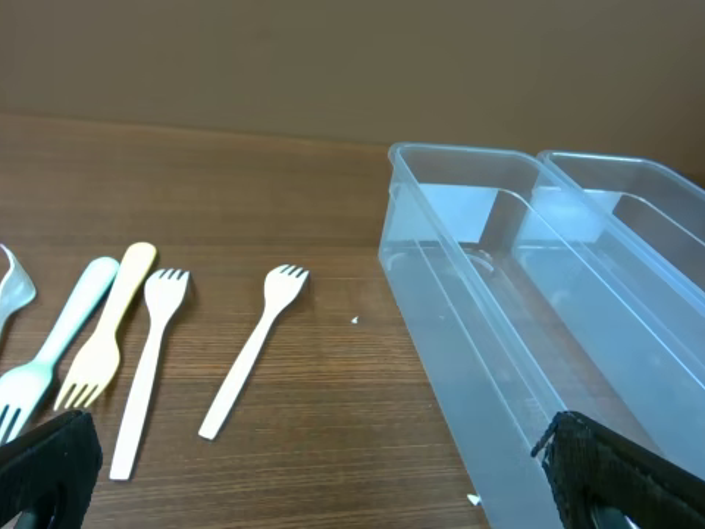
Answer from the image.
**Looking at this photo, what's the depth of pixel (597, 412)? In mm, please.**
Approximately 322 millimeters.

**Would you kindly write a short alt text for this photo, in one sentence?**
Plastic cutlery lies on a brown wood-grain surface beside clear, empty plastic bins, with dark gripper fingers at the bottom corners.

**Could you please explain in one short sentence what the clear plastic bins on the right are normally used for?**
They are normally used for storing and organising small items.

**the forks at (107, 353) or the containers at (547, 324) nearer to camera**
The forks.

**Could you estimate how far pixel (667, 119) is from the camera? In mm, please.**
Approximately 685 millimeters.

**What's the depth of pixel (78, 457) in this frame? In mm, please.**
Approximately 85 millimeters.

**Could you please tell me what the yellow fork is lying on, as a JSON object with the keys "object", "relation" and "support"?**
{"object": "yellow fork", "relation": "on", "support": "brown wooden surface"}

